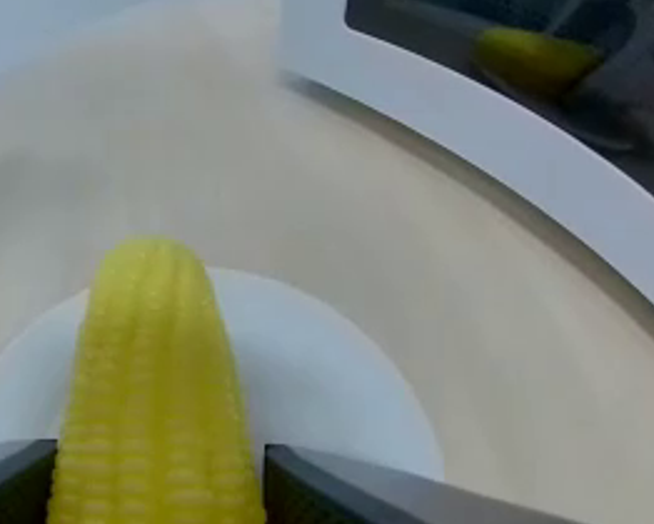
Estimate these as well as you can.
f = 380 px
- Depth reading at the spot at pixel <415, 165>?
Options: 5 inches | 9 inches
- 9 inches
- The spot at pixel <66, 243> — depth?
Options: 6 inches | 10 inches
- 6 inches
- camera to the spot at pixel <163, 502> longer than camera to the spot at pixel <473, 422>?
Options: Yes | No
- No
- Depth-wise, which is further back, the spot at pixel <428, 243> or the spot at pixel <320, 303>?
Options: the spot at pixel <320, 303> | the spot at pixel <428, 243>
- the spot at pixel <428, 243>
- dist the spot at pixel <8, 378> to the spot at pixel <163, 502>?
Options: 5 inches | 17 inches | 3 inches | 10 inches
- 3 inches
